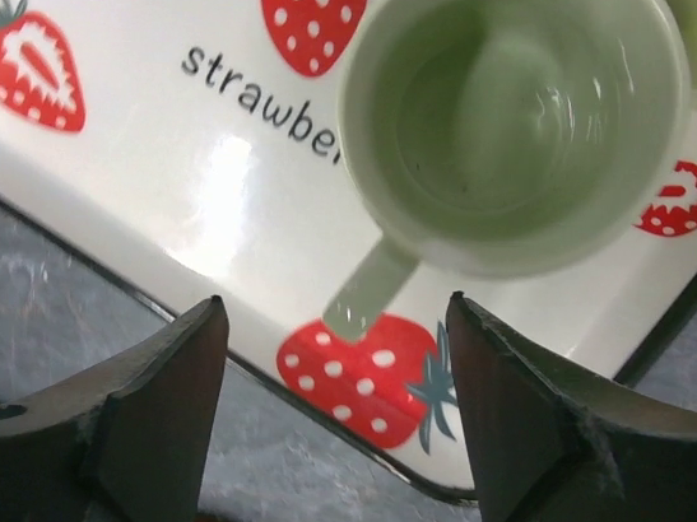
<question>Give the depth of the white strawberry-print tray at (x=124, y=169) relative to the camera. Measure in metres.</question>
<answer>0.252m</answer>
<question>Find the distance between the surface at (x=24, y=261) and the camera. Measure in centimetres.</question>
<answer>27.3cm</answer>
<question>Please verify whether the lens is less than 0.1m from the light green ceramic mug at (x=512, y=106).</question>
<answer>no</answer>
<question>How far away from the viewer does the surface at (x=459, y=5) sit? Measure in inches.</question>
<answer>6.6in</answer>
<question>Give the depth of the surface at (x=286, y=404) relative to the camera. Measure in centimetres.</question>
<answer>26.5cm</answer>
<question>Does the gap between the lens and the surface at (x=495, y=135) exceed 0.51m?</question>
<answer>no</answer>
